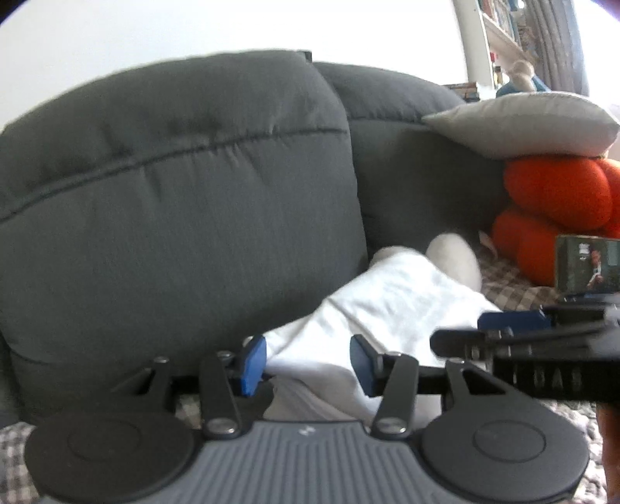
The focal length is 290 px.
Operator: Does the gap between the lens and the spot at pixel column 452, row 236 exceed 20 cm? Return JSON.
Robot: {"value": true}
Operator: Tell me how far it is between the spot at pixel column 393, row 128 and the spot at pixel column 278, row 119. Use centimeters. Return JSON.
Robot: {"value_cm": 23.5}
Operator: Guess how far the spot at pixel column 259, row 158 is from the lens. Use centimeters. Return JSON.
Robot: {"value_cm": 32.6}
